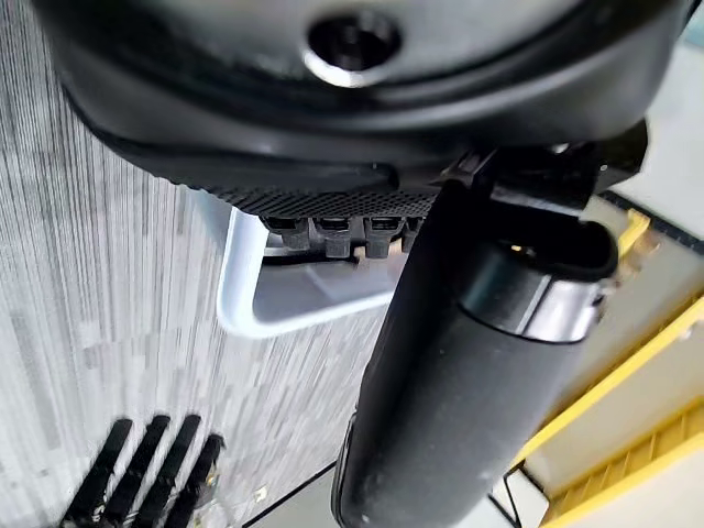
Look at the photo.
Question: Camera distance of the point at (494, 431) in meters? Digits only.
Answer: 0.073

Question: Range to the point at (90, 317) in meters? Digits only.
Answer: 0.690

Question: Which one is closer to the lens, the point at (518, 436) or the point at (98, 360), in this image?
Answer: point at (518, 436)

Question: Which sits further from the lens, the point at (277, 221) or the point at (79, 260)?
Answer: point at (79, 260)

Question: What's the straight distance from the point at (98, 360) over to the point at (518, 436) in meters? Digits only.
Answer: 0.967

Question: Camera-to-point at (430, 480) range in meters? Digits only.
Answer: 0.084

